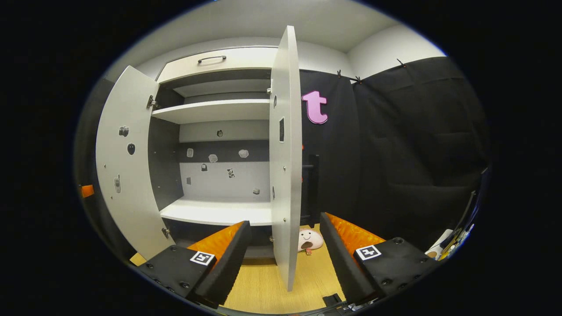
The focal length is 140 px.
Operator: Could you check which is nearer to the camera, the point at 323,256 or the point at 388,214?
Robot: The point at 323,256.
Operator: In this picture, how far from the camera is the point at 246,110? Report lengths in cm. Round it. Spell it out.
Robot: Forty-six centimetres.
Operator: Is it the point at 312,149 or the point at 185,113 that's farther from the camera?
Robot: The point at 312,149.
